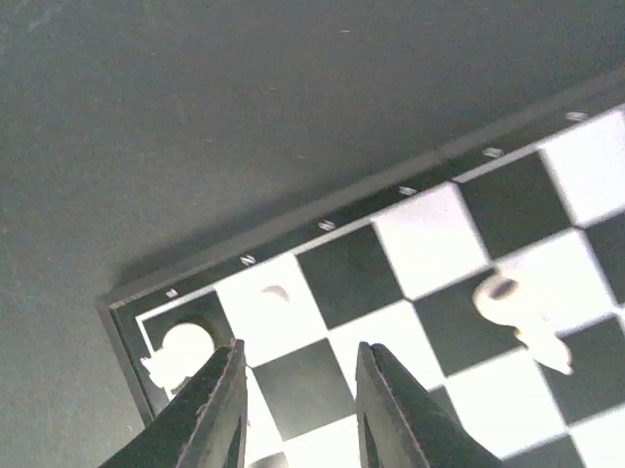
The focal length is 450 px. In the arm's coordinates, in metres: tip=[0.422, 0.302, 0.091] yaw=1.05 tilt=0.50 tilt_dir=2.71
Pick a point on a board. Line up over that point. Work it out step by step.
Board: pixel (547, 192)
Where the gripper would land: (308, 313)
Offset right in the picture ≈ 0.084 m
Offset up in the picture ≈ 0.042 m
Picture right, in the arm's axes = (cos(yaw), sin(yaw)) = (cos(1.05), sin(1.05)) = (0.498, 0.867)
Picture up, in the arm's axes = (-sin(yaw), cos(yaw)) = (-0.867, 0.498)
Move = offset right · picture right + offset up · picture up = 0.084 · (0.498, 0.867) + 0.042 · (-0.867, 0.498) = (0.005, 0.094) m
New position = tip + move = (0.422, 0.302) + (0.005, 0.094) = (0.427, 0.396) m
Distance to move = √(0.005² + 0.094²) = 0.094 m
Lined up before moving (within 0.02 m)? 0.094 ≥ 0.02, so no
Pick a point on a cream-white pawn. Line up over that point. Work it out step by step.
Cream-white pawn: pixel (503, 300)
Where the gripper would land: (308, 313)
Offset right in the picture ≈ 0.063 m
Offset up in the picture ≈ 0.006 m
Picture right, in the arm's axes = (cos(yaw), sin(yaw)) = (cos(1.05), sin(1.05)) = (0.498, 0.867)
Picture up, in the arm's axes = (-sin(yaw), cos(yaw)) = (-0.867, 0.498)
Move = offset right · picture right + offset up · picture up = 0.063 · (0.498, 0.867) + 0.006 · (-0.867, 0.498) = (0.026, 0.058) m
New position = tip + move = (0.422, 0.302) + (0.026, 0.058) = (0.448, 0.360) m
Distance to move = √(0.026² + 0.058²) = 0.064 m
Lined up before moving (within 0.02 m)? 0.064 ≥ 0.02, so no
